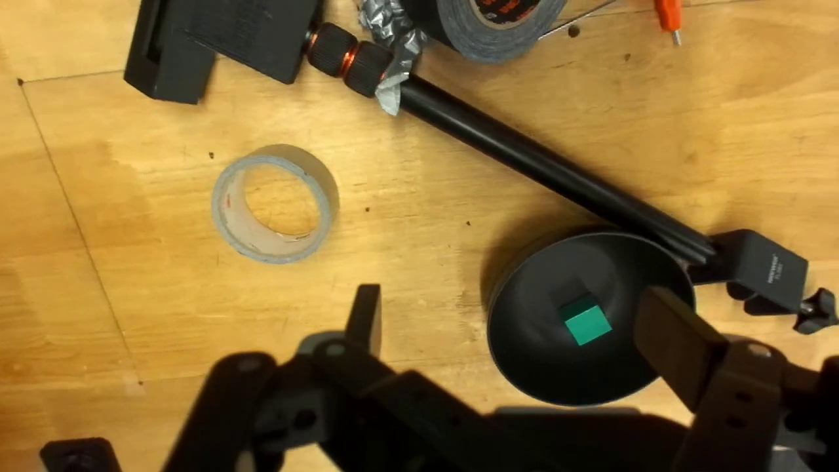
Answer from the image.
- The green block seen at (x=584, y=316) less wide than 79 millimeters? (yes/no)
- yes
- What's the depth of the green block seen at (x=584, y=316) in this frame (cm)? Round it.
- 44 centimeters
